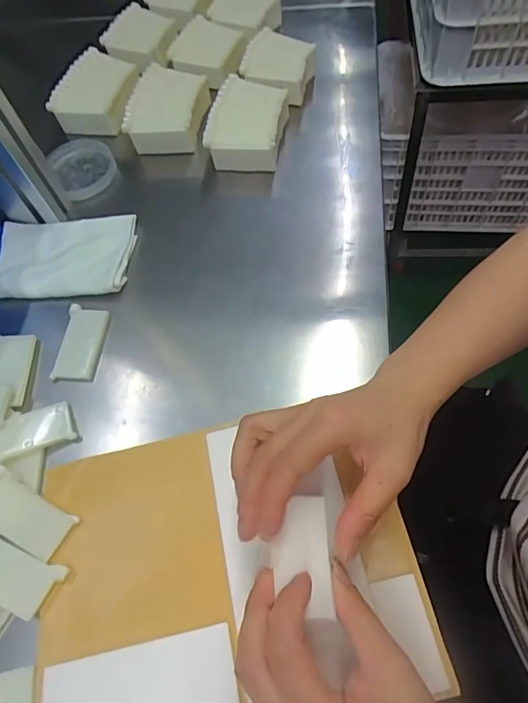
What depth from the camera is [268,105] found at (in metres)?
0.536

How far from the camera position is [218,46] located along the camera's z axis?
0.660 meters

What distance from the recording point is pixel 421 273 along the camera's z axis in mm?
1224

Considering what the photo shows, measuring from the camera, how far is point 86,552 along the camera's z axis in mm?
371

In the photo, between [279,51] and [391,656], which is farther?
[279,51]

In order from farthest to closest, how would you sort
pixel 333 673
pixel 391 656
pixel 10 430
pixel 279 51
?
pixel 279 51, pixel 10 430, pixel 333 673, pixel 391 656

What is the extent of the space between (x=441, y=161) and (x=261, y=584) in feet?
3.281

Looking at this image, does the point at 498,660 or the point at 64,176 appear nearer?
the point at 498,660

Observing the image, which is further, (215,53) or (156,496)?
(215,53)

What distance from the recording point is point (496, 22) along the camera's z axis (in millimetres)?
706

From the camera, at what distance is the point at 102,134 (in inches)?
23.65

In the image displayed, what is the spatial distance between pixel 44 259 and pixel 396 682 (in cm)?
47.6

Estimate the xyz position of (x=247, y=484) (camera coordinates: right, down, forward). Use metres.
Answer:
(-0.011, 0.085, 0.299)

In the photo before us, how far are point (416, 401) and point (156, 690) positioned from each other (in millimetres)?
264

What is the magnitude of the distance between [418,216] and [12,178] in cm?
96.8

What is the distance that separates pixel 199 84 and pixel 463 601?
686 millimetres

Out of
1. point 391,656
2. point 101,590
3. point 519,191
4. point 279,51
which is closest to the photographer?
point 391,656

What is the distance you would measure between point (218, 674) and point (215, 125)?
1.694 ft

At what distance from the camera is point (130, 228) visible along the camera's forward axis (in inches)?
20.07

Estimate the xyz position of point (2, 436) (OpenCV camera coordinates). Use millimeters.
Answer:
(-222, 72, 405)

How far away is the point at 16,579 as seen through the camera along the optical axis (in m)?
0.356

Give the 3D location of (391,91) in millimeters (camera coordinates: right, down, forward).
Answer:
(284, -580, 1028)

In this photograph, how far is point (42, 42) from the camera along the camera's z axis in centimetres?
80.9
